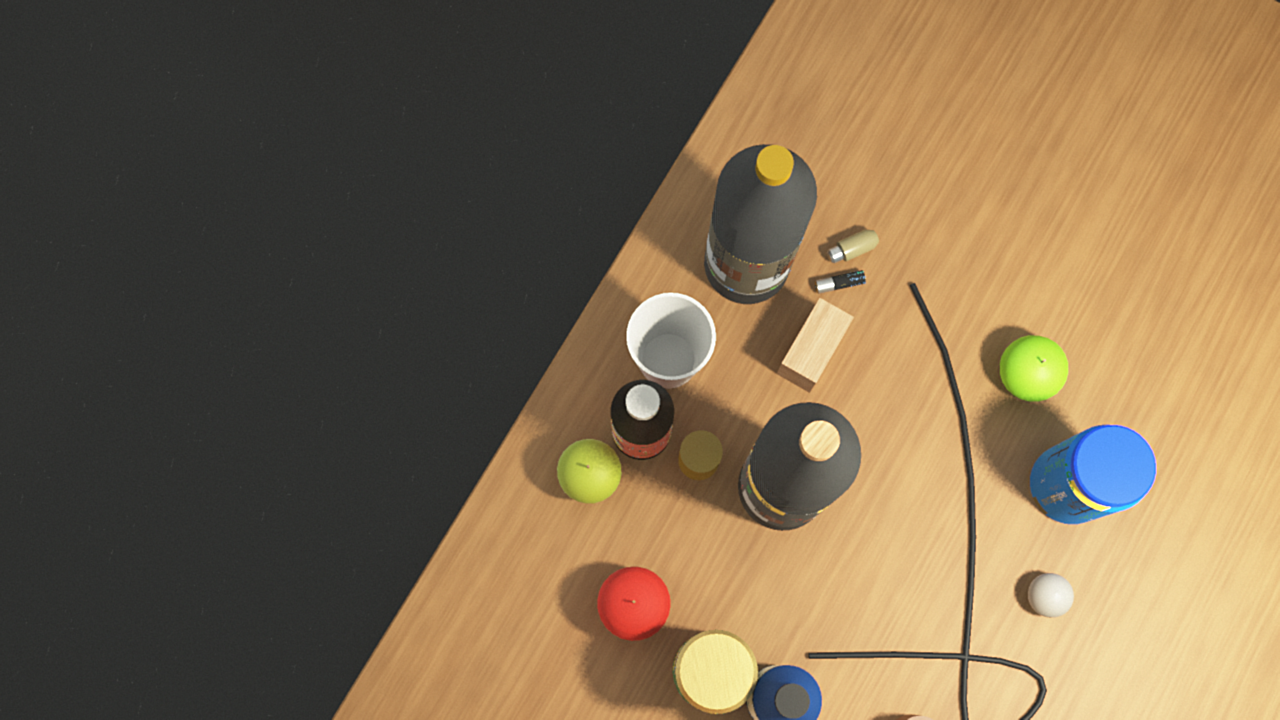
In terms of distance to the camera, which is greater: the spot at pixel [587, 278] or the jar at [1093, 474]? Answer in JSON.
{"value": "spot at pixel [587, 278]"}
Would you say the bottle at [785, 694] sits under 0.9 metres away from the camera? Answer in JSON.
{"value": false}
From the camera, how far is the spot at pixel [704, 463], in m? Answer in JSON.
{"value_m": 1.43}
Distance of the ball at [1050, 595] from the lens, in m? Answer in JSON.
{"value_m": 1.43}
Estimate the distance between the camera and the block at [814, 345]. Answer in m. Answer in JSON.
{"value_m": 1.46}
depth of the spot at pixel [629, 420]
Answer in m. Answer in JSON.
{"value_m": 1.36}
